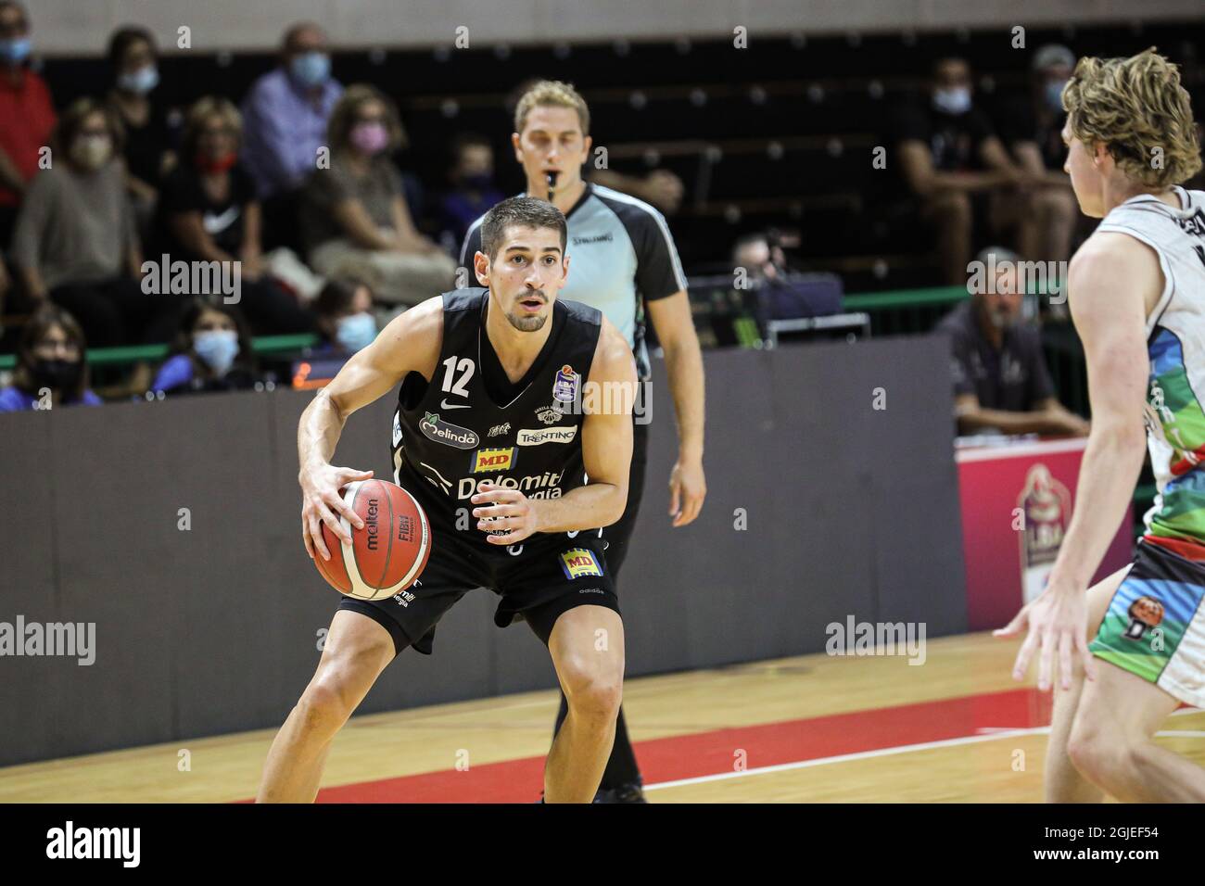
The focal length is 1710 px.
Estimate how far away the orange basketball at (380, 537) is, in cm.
432.0
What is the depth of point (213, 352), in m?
8.12
